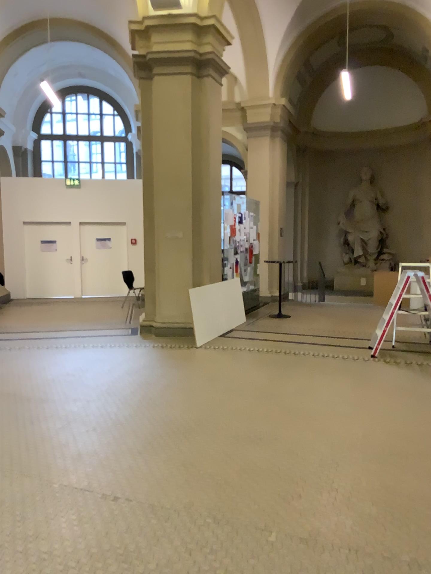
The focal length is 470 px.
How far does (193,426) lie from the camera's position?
150 inches

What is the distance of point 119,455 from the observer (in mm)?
3303

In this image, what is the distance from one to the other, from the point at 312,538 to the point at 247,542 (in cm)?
33

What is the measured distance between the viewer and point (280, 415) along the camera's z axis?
4051mm

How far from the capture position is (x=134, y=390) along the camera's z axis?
4664 millimetres

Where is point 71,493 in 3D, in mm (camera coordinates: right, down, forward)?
(-857, 1234, 2812)

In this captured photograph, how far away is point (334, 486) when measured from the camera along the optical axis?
2883mm

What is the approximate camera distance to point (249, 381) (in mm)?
4961

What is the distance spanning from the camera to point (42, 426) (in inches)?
150

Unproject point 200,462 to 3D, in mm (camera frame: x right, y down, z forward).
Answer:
(-112, 1189, 3191)

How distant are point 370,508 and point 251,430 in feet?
4.02

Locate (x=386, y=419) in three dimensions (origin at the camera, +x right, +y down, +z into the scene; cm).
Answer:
(141, 111, 394)

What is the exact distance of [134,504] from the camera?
2689 mm

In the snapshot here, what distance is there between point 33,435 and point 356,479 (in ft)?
7.80

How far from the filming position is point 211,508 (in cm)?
265
